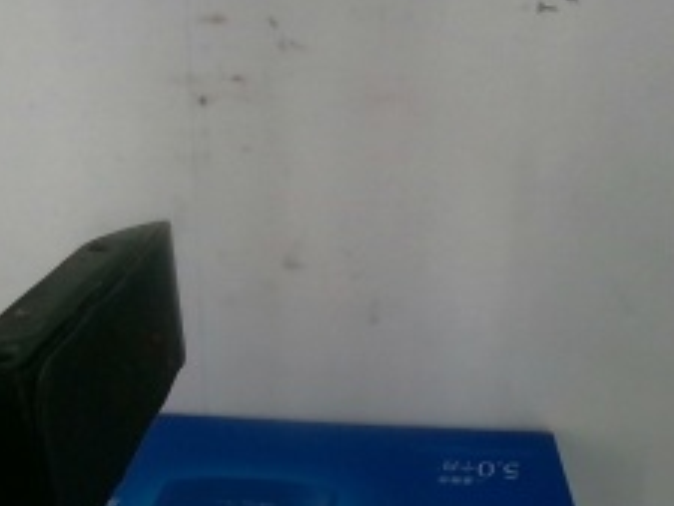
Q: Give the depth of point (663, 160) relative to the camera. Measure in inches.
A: About 9.7 inches
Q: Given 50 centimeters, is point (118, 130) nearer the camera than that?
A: Yes
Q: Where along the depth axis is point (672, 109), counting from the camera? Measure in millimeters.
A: About 238 millimeters
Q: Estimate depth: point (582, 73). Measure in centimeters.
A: About 23.9 centimeters
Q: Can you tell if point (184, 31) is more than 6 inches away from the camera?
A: Yes
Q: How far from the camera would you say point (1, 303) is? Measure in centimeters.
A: About 30.4 centimeters
